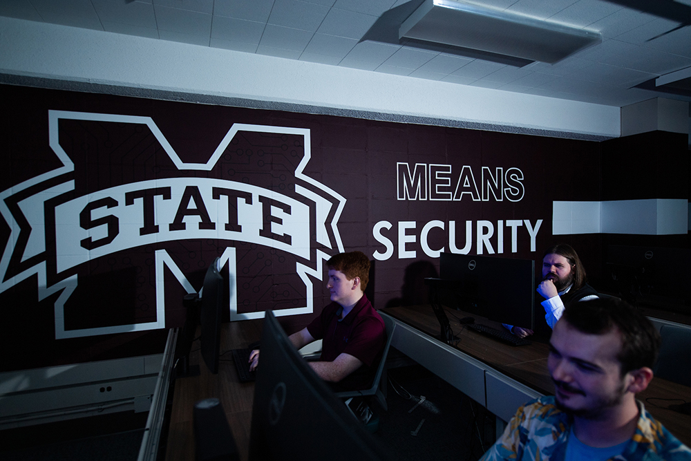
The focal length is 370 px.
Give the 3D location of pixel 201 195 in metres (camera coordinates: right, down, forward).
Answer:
(-1.13, -0.28, 2.92)

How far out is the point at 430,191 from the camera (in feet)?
12.1

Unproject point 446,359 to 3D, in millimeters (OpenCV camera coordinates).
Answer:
(631, 811, 2346)

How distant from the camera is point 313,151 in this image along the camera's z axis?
326cm

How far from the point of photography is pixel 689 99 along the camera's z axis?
4.08 meters

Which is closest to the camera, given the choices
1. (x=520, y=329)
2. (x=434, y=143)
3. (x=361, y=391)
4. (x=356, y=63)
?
(x=361, y=391)

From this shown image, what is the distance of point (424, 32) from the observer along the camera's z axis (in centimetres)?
240

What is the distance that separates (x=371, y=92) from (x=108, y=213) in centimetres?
229

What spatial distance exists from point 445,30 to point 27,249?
3147 mm

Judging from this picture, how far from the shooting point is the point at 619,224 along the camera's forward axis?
429cm

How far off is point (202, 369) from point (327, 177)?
1.93 metres

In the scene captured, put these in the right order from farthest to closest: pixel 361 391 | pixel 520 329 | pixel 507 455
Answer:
pixel 520 329 → pixel 361 391 → pixel 507 455

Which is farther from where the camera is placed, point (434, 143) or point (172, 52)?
point (434, 143)

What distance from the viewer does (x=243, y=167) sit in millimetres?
3039

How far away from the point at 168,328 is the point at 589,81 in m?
4.27

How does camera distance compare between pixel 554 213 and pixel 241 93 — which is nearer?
pixel 241 93

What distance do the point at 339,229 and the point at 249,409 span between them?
6.70 ft

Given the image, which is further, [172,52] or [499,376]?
[172,52]

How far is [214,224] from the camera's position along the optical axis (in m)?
2.97

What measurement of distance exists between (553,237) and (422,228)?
66.1 inches

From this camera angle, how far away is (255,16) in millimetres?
2336

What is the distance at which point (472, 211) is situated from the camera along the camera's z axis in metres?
3.86

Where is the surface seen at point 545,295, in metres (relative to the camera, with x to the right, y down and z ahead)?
(1.23, 0.40, 2.29)
